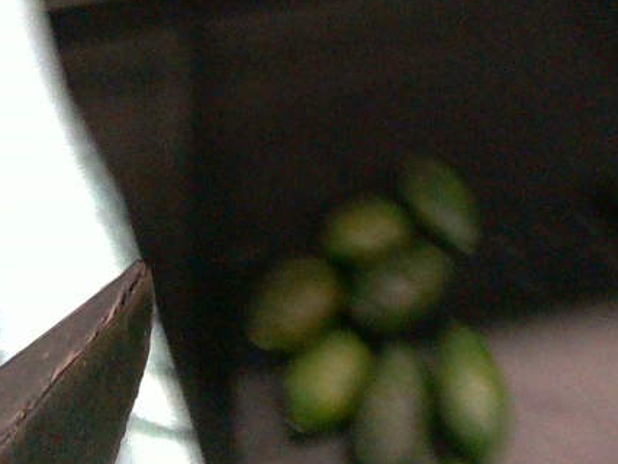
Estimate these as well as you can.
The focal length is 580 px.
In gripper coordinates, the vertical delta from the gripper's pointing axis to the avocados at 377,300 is 27.0 cm down.
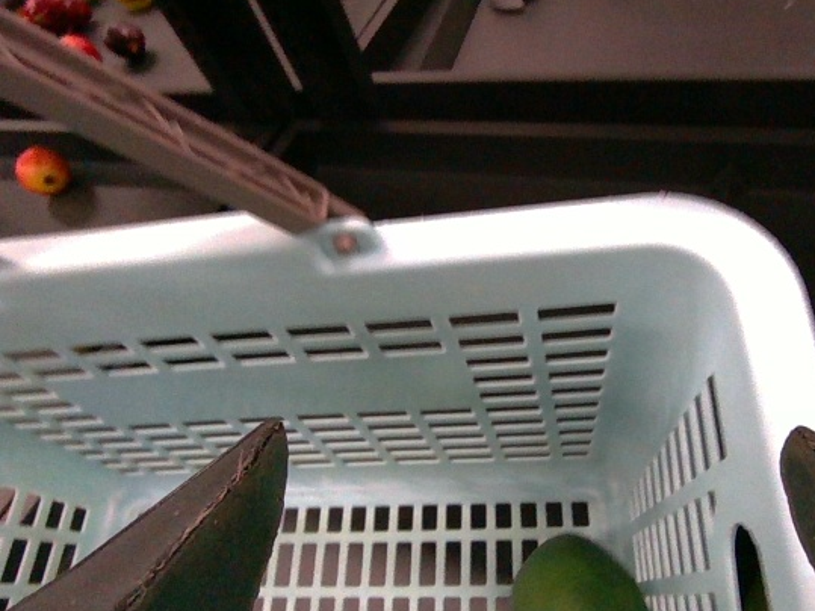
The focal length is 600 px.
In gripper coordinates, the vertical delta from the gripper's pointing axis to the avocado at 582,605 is 17.7 cm down.
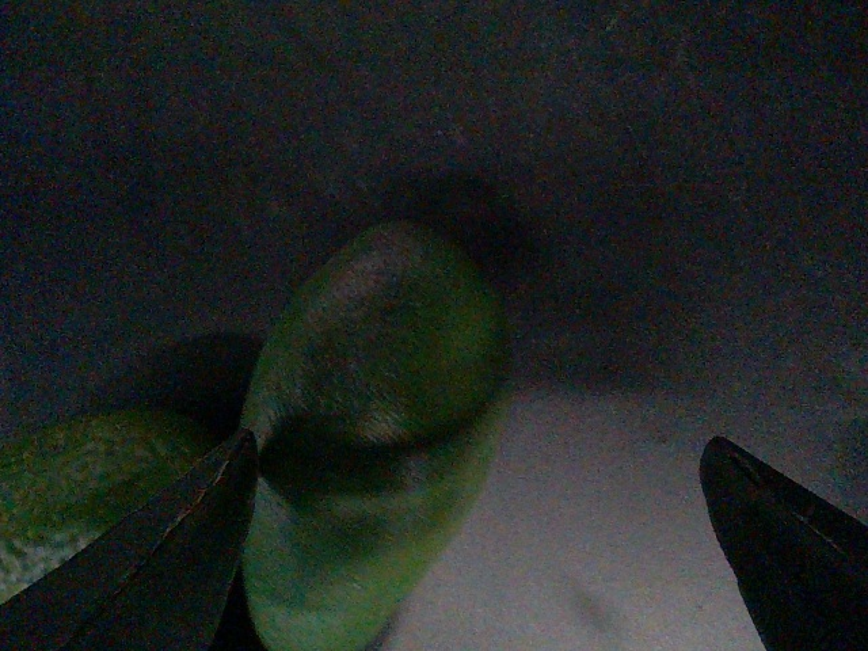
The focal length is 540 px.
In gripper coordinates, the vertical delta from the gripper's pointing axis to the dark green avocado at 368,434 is 0.5 cm up.
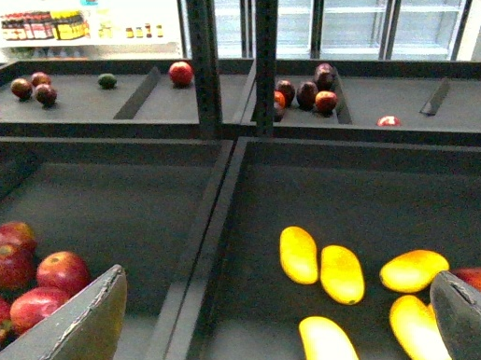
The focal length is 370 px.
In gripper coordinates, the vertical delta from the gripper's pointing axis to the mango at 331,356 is 33.3 cm down.
